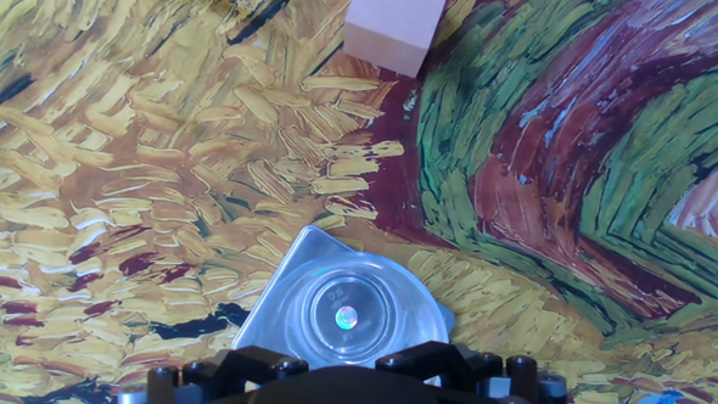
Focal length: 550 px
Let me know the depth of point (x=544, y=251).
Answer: 407 millimeters from the camera.
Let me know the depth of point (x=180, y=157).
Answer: 408 millimeters from the camera.
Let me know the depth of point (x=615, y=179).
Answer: 412 millimeters from the camera.
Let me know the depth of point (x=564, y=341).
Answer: 403 millimeters from the camera.
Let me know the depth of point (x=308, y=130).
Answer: 411 millimeters from the camera.
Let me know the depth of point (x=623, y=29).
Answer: 423 millimeters from the camera.
